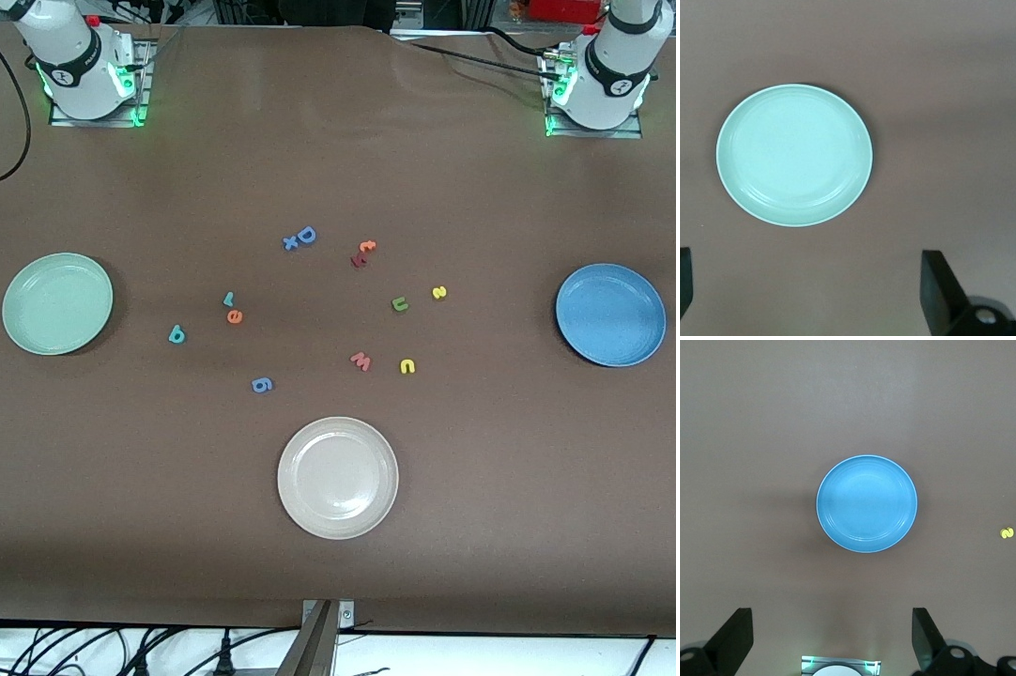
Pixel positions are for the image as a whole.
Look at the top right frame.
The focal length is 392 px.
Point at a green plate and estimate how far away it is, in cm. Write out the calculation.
Position in the image: (794, 154)
Opposite edges: (715, 155), (873, 155)
Span in pixels = 873 - 715 = 158 px
Real span ≈ 20.0 cm
Depth = focal length × real span / span in pixels = 392 × 20.0 / 158 = 49.6 cm
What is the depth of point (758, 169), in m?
0.523
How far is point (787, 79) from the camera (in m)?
0.492
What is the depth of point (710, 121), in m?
0.505
